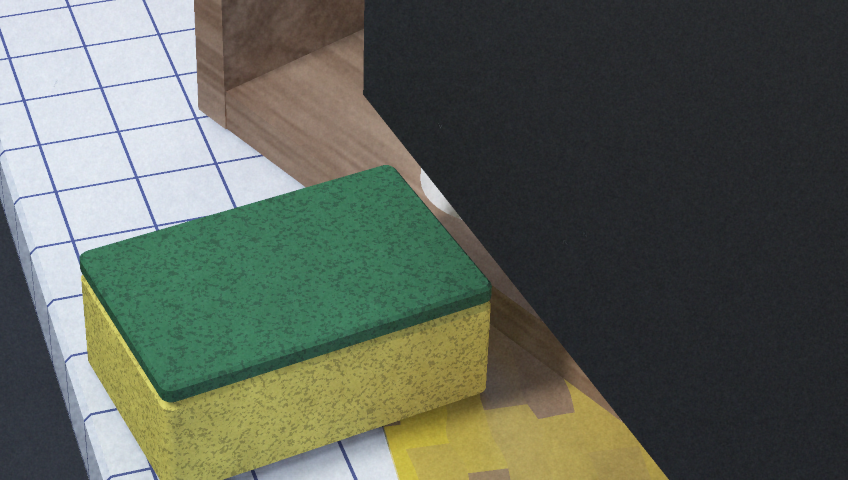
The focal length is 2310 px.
Q: What's the distance to the surface at (x=434, y=276) from the camera position?
A: 64.0cm.
Q: distance from camera to the surface at (x=573, y=330)?
A: Its depth is about 46.8cm.
Q: Depth estimate for the surface at (x=444, y=201), please.
A: Its depth is about 70.3cm.
Q: the depth at the surface at (x=574, y=200)?
A: About 45.2cm from the camera.
